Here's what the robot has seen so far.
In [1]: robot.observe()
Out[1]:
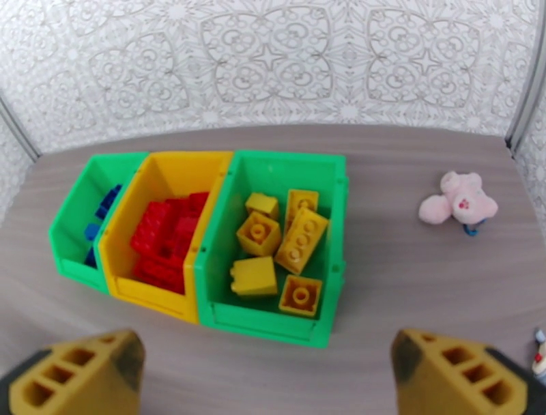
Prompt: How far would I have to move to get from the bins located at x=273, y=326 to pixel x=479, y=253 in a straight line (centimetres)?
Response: 26.1 cm

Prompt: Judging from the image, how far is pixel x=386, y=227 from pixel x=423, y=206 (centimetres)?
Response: 5.4 cm

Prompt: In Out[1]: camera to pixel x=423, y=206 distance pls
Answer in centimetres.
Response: 31.1 cm

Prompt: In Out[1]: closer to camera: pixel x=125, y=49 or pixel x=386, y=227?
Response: Pixel x=386, y=227

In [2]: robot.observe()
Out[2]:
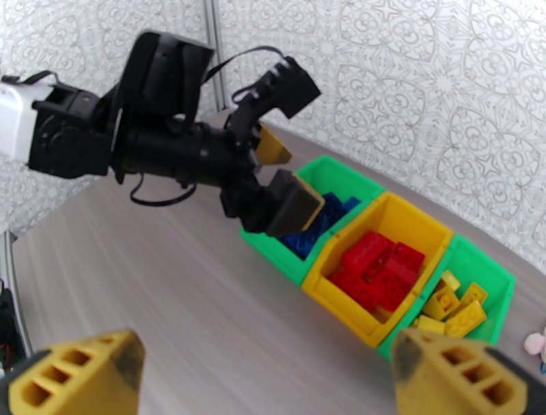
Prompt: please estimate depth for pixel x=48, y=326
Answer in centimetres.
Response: 31.1 cm

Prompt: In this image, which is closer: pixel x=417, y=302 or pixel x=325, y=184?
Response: Pixel x=417, y=302

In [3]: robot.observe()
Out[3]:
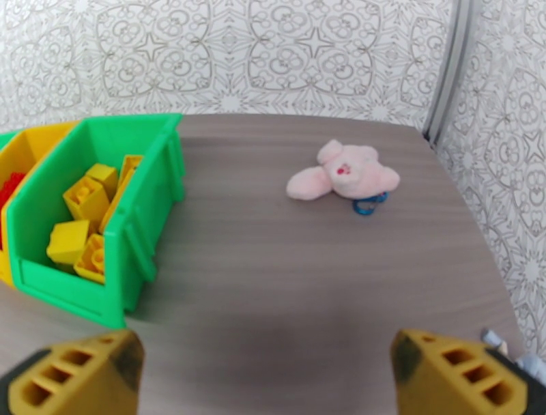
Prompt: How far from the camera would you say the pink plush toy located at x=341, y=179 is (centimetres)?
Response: 25.0 cm

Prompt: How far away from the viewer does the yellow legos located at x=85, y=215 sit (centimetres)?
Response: 20.6 cm

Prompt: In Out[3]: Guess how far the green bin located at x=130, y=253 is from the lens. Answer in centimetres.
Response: 17.2 cm

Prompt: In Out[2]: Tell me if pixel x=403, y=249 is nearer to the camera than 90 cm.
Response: Yep

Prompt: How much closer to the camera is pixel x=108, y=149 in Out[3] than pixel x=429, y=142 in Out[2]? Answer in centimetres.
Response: 19.6 cm

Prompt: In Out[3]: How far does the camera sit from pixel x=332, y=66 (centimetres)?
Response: 38.0 cm

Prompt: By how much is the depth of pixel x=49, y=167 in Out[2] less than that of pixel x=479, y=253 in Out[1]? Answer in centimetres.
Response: 10.5 cm

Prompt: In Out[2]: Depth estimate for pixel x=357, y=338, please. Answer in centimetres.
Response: 31.3 cm

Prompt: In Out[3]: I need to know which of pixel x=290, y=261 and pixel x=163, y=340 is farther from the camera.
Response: Pixel x=290, y=261

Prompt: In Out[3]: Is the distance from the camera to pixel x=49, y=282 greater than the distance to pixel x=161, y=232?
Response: Nope

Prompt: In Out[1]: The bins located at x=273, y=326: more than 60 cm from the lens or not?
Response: Nope

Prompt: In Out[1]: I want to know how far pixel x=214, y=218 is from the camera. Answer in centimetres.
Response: 25.9 cm

